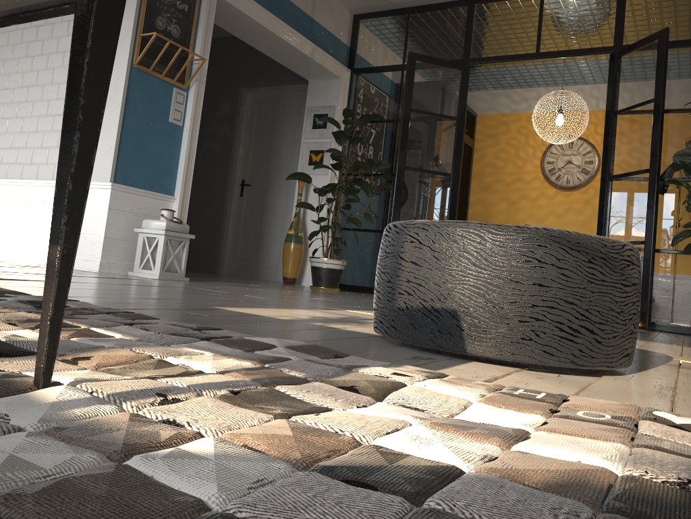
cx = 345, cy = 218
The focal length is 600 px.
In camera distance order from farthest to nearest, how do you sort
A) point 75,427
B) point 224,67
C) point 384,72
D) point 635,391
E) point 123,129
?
point 224,67, point 384,72, point 123,129, point 635,391, point 75,427

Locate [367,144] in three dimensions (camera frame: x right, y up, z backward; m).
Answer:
(0.23, 0.77, -6.26)

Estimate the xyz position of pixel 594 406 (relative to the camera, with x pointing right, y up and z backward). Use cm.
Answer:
(37, -28, -88)

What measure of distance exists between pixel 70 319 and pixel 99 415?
69 centimetres

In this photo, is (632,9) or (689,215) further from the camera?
(632,9)

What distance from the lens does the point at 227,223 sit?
7.25 metres

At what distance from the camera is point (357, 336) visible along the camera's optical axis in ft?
5.68

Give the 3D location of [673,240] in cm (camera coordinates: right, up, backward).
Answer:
(239, -16, -435)

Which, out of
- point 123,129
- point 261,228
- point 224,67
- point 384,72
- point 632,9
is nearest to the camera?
point 123,129

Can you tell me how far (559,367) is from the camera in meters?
1.46

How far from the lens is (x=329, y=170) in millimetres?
6275

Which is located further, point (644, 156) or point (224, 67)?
point (224, 67)

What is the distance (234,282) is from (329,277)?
0.94 metres

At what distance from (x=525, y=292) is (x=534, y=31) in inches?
188

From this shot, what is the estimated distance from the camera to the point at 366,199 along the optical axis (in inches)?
243

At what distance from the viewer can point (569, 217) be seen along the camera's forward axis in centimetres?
771

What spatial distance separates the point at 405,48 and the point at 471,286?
515cm

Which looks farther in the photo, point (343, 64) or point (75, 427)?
point (343, 64)

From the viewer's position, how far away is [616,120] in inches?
197

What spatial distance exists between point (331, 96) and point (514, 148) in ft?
10.1

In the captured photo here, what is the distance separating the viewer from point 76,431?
0.50 metres

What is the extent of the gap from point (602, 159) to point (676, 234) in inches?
32.9

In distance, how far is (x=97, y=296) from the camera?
6.86 feet
